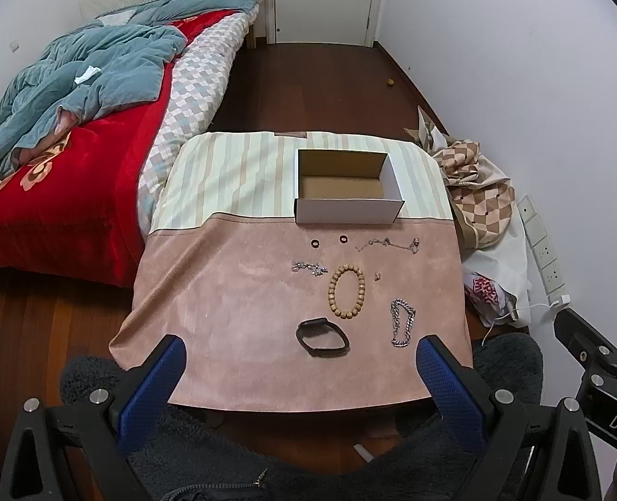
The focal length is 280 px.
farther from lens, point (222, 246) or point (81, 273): point (81, 273)
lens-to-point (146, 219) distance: 49.0 cm
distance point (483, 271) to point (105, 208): 104.8 cm
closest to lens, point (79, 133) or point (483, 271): point (79, 133)
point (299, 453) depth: 65.8 cm
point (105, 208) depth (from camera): 45.9 cm
